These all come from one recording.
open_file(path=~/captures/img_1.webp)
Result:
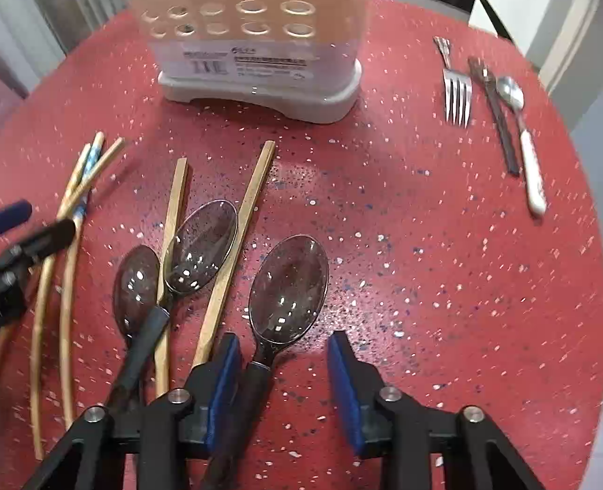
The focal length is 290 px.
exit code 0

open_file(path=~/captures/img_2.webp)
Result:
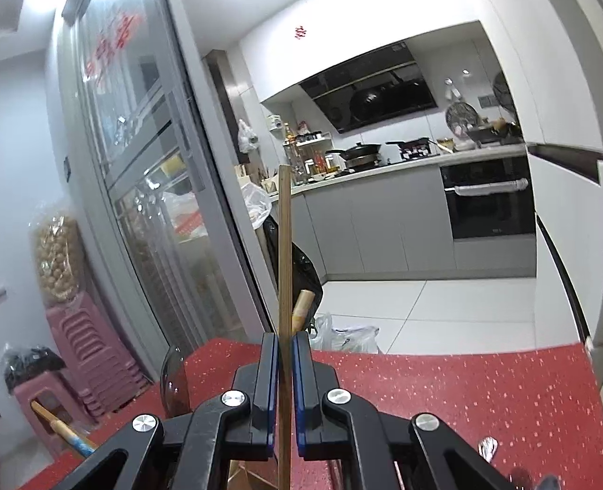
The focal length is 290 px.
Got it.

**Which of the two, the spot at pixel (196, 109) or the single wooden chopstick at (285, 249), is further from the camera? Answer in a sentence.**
The spot at pixel (196, 109) is farther.

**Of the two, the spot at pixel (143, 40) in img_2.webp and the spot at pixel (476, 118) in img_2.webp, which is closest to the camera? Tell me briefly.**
The spot at pixel (143, 40) in img_2.webp, I think.

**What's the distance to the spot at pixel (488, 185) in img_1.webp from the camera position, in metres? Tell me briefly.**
Somewhere near 0.161 meters.

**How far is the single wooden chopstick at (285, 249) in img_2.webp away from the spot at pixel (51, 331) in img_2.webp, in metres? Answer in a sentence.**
The distance is about 1.525 meters.

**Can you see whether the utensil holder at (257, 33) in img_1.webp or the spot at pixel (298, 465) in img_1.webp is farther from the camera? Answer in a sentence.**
The utensil holder at (257, 33) in img_1.webp sits farther back.

